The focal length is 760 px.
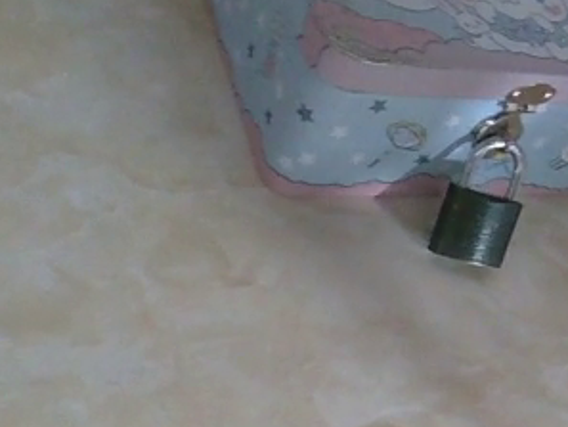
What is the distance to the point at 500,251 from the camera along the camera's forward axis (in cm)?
29.7

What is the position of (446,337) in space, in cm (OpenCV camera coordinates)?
(6.2, 4.7, 27.9)

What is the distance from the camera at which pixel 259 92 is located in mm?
296

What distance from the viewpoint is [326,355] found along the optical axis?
25.8 cm

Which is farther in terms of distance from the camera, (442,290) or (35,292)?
(442,290)

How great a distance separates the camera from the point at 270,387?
0.244 m

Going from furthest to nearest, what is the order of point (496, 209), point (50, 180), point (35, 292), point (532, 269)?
point (532, 269) > point (496, 209) > point (50, 180) > point (35, 292)

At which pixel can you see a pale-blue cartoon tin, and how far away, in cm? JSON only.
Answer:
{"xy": [429, 4], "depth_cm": 27.1}

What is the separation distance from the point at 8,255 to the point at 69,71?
85 mm

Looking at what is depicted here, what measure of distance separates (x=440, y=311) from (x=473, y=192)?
4.8 centimetres

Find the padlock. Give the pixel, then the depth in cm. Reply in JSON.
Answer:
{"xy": [477, 219], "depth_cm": 29.1}

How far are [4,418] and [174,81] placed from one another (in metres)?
0.152

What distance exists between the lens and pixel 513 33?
0.279 metres

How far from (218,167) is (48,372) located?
10.4 centimetres

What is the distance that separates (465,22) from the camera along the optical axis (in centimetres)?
27.3

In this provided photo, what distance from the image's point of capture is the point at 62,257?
0.251 meters

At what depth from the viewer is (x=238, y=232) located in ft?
0.917

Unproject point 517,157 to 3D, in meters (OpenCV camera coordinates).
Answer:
(0.092, -0.022, 0.294)

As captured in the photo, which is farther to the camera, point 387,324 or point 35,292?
point 387,324
